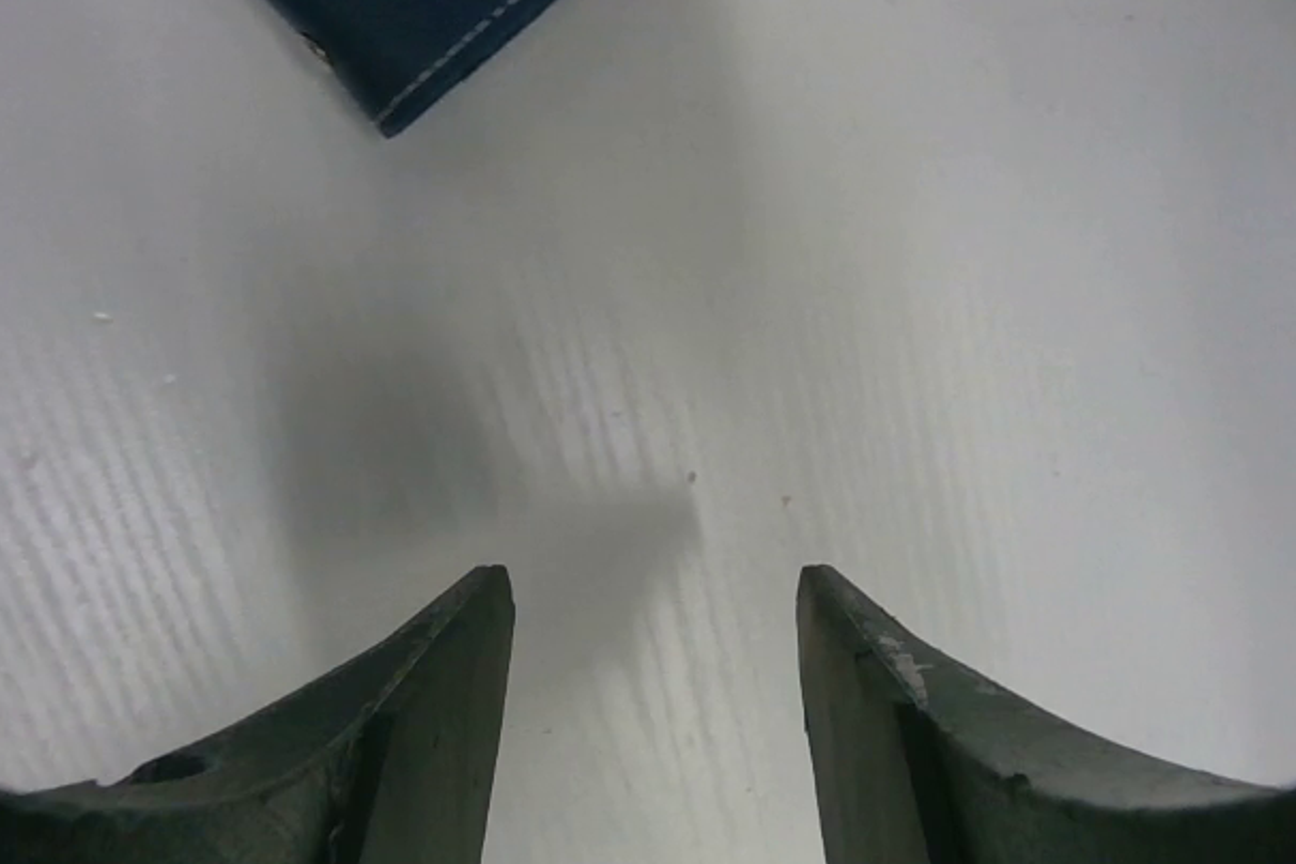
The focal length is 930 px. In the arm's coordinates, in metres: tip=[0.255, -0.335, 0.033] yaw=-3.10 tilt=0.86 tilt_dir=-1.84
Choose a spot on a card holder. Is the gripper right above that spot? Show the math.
Card holder: at (418, 20)
Where the gripper would land: (613, 562)
Error right in the image ≈ -0.035 m
Error up in the image ≈ 0.085 m
Image right, in the arm's axes = (cos(yaw), sin(yaw)) = (cos(-3.10), sin(-3.10)) = (-0.999, -0.042)
Image up, in the arm's axes = (-sin(yaw), cos(yaw)) = (0.042, -0.999)
Move = error right × image right + error up × image up = -0.035 × (-0.999, -0.042) + 0.085 × (0.042, -0.999) = (0.039, -0.083) m
New position = tip + move = (0.255, -0.335) + (0.039, -0.083) = (0.294, -0.418) m
Distance to move = √(0.039² + (-0.083)²) = 0.092 m
Lined up (within 0.02 m)? 0.092 ≥ 0.02, so no
